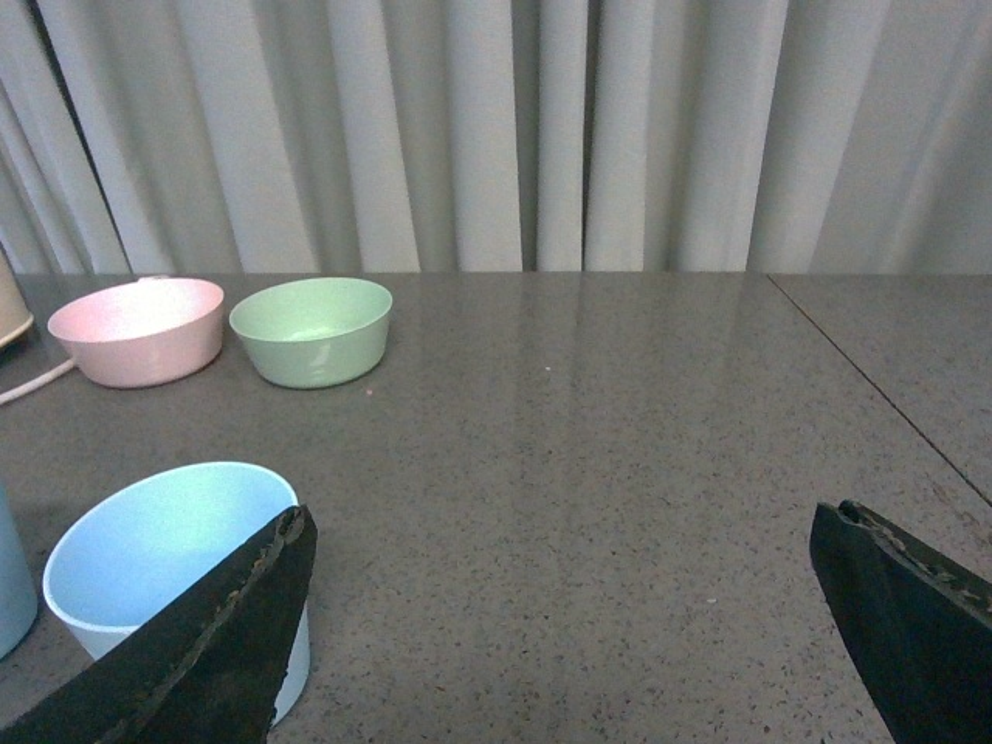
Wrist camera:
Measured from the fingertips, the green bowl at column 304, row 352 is 34.6 centimeters away.
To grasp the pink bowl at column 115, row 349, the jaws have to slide left.
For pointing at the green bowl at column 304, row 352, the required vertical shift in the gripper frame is down.
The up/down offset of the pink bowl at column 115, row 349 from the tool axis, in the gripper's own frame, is 12.3 centimeters down.
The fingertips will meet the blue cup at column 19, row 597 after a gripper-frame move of 21.4 centimeters left, 14.4 centimeters down and 10.5 centimeters forward.
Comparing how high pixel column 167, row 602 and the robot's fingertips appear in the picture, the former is lower.
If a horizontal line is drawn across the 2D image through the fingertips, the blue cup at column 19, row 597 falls below it.
